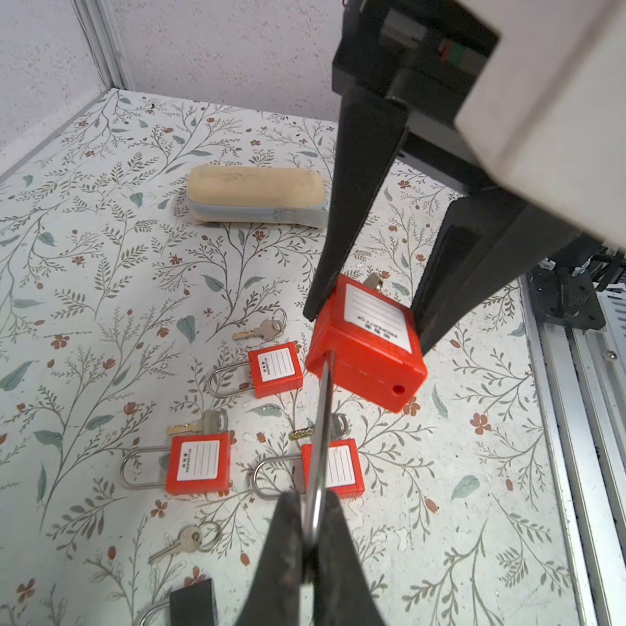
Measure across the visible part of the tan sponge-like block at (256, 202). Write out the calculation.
Physical span ≈ 6.9 cm
Edges: (255, 223), (260, 167)
Apparent span = √((260 - 255)² + (223 - 167)²) = 56 px
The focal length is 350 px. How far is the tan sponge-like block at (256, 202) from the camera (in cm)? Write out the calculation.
Distance = focal length · physical span / apparent span = 350 · 6.9 / 56 = 43.1 cm
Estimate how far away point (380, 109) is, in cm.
10.4
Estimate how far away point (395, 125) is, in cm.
10.5
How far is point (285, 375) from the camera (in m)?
0.32
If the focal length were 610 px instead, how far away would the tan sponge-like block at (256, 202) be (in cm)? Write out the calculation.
Distance = focal length · physical span / apparent span = 610 · 6.9 / 56 = 75.2 cm
